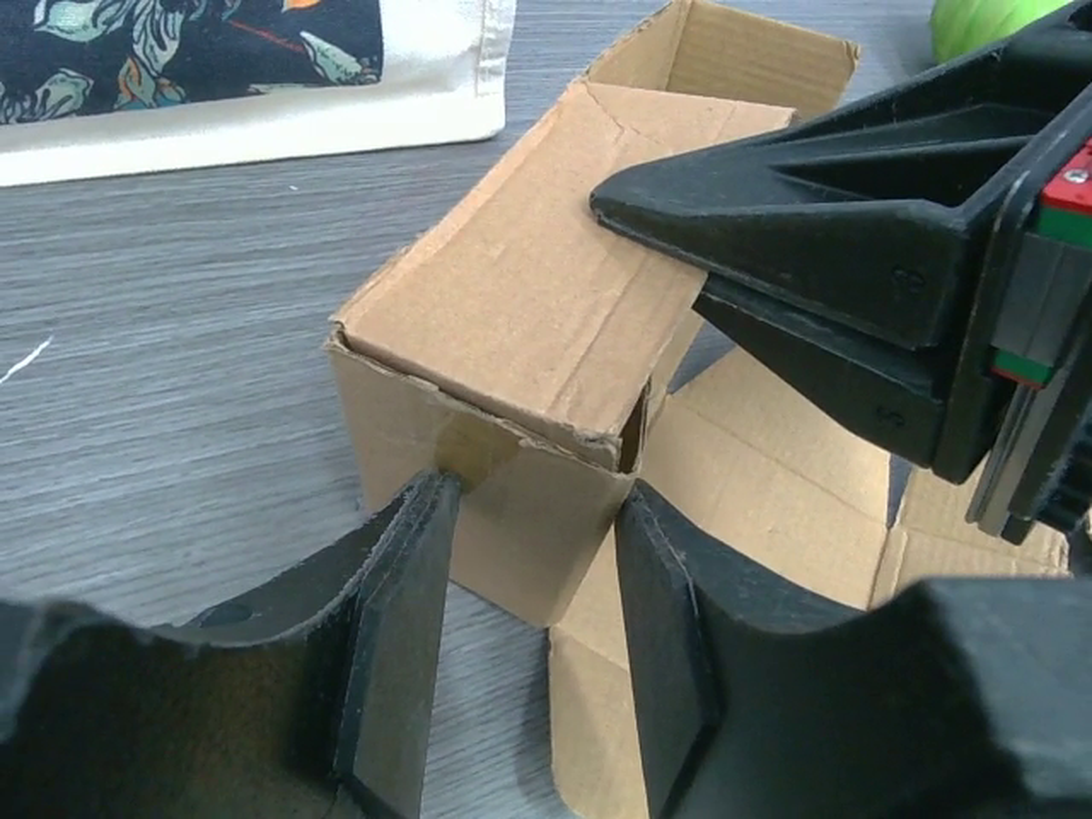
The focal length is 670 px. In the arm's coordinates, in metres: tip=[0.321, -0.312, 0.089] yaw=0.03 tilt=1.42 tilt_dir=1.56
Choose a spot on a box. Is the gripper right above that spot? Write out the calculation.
Box: at (509, 350)
Going straight down, the gripper lands at: (532, 495)
Gap right in the picture ≈ -0.013 m
Gap up in the picture ≈ 0.011 m
Picture right, in the arm's axes = (cos(yaw), sin(yaw)) = (cos(0.03), sin(0.03)) = (1.000, 0.030)
Picture up, in the arm's axes = (-sin(yaw), cos(yaw)) = (-0.030, 1.000)
Move = gap right × picture right + gap up × picture up = -0.013 × (1.000, 0.030) + 0.011 × (-0.030, 1.000) = (-0.013, 0.011) m
Target = tip + move = (0.321, -0.312) + (-0.013, 0.011) = (0.308, -0.301) m
Distance to move = √((-0.013)² + 0.011²) = 0.017 m
Lined up (within 0.02 m)? 0.017 < 0.02, so yes
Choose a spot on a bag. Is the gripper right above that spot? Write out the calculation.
Bag: at (115, 86)
Going straight down, the gripper lands at: (532, 495)
Gap right in the picture ≈ -0.132 m
Gap up in the picture ≈ 0.140 m
Picture right, in the arm's axes = (cos(yaw), sin(yaw)) = (cos(0.03), sin(0.03)) = (1.000, 0.030)
Picture up, in the arm's axes = (-sin(yaw), cos(yaw)) = (-0.030, 1.000)
Move = gap right × picture right + gap up × picture up = -0.132 × (1.000, 0.030) + 0.140 × (-0.030, 1.000) = (-0.136, 0.136) m
Target = tip + move = (0.321, -0.312) + (-0.136, 0.136) = (0.185, -0.176) m
Distance to move = √((-0.136)² + 0.136²) = 0.192 m
Lined up (within 0.02 m)? 0.192 ≥ 0.02, so no
